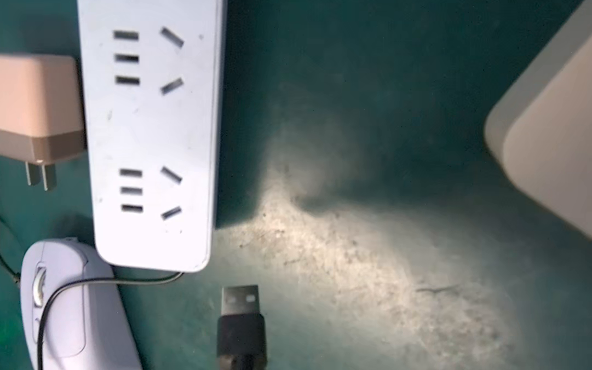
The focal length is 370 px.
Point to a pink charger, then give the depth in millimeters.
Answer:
(32, 109), 141 millimeters

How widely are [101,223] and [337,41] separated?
0.101m

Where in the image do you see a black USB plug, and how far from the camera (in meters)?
(240, 313), 0.099 meters

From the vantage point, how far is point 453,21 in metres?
0.114

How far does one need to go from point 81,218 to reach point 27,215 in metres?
0.049

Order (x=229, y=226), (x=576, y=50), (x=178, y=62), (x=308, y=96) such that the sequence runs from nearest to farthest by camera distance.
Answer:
(x=576, y=50) < (x=178, y=62) < (x=308, y=96) < (x=229, y=226)

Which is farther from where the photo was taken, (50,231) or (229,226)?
(50,231)

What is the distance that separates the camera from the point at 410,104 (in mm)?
123

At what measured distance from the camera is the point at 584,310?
0.407 feet

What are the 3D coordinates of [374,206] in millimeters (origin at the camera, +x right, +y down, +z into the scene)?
(26, 7, 135)

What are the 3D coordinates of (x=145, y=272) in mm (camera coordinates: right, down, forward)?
(-79, 43, 181)

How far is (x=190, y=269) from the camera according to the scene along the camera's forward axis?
131 mm

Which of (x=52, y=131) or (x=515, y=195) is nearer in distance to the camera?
(x=515, y=195)

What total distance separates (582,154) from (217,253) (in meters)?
0.125

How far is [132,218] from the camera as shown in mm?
124

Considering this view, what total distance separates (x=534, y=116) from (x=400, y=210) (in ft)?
0.164

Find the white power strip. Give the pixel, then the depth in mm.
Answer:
(152, 80), 110 mm

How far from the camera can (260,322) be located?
0.320 ft

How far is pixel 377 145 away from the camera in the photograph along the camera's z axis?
129mm

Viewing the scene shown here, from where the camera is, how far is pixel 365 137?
0.426ft
